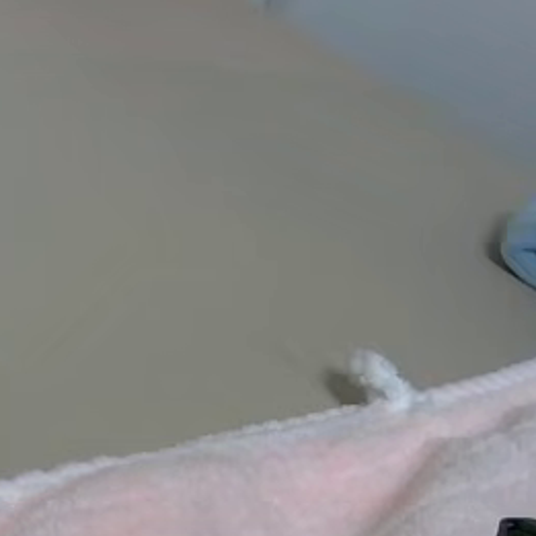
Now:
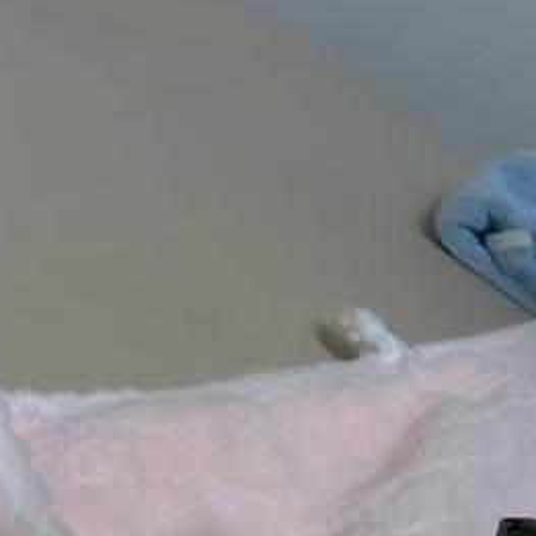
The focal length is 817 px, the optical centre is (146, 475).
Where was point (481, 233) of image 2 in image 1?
out of view
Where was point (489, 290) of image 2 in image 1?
out of view
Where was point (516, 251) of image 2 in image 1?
out of view
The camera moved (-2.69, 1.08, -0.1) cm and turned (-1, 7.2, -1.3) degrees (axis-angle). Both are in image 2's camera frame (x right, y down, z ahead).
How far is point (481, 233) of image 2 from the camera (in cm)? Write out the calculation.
In image 1: out of view, so can't triangulate
Estimated depth ≈ 41.8 cm
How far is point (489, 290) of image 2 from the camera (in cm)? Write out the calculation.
In image 1: out of view, so can't triangulate
Estimated depth ≈ 41.6 cm
